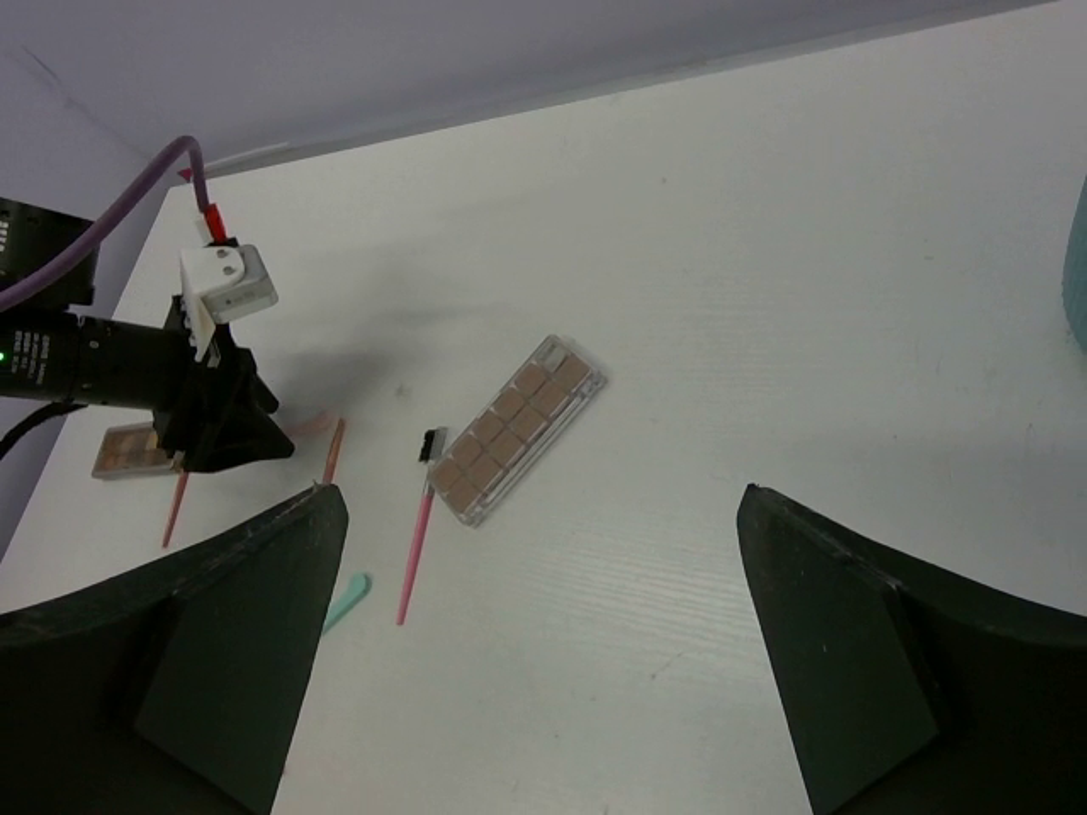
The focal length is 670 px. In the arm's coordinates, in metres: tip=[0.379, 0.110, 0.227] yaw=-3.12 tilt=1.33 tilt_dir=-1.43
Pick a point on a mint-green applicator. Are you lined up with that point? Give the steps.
Mint-green applicator: at (349, 598)
Going straight down, the gripper lands at: (751, 621)
Gap right in the image ≈ -0.261 m
Gap up in the image ≈ 0.032 m
Image right, in the arm's axes = (cos(yaw), sin(yaw)) = (cos(-3.12), sin(-3.12)) = (-1.000, -0.022)
Image up, in the arm's axes = (-sin(yaw), cos(yaw)) = (0.022, -1.000)
Move = gap right × image right + gap up × image up = -0.261 × (-1.000, -0.022) + 0.032 × (0.022, -1.000) = (0.262, -0.026) m
New position = tip + move = (0.379, 0.110) + (0.262, -0.026) = (0.641, 0.084) m
Length of the move = √(0.262² + (-0.026)²) = 0.263 m
Lined up (within 0.02 m)? 0.263 ≥ 0.02, so no
